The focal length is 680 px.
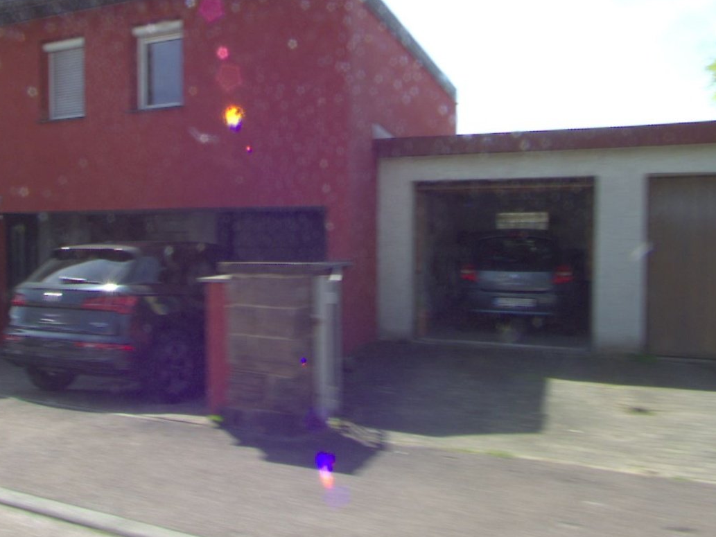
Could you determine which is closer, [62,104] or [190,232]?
[62,104]

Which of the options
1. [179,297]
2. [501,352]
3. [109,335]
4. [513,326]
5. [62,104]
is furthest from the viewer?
[513,326]

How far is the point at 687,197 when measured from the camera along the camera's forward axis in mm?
8642

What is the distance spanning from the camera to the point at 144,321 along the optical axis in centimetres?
642

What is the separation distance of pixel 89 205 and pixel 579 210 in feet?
31.3

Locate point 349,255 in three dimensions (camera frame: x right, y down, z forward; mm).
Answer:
(-116, -157, 8229)

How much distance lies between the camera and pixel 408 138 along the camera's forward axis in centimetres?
1116

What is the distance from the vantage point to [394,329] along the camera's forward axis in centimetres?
952

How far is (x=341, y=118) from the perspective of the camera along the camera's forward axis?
8.19 meters

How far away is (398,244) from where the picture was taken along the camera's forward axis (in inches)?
373

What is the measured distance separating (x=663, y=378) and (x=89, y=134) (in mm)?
7965

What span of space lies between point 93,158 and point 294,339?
19.5 ft

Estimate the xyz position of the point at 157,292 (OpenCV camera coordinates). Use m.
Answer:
(-2.01, 0.24, 6.63)

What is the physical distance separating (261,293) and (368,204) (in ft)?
13.2

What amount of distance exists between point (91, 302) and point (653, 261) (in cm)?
658

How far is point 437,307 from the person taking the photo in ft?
40.7

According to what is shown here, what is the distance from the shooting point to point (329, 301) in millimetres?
5327

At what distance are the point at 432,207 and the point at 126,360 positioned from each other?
6719mm

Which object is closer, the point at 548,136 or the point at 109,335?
the point at 109,335

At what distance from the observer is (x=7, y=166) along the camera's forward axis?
1016 cm

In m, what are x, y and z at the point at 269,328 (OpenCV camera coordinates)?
(-0.67, 0.44, 5.13)

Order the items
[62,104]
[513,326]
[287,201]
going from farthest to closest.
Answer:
[513,326], [62,104], [287,201]
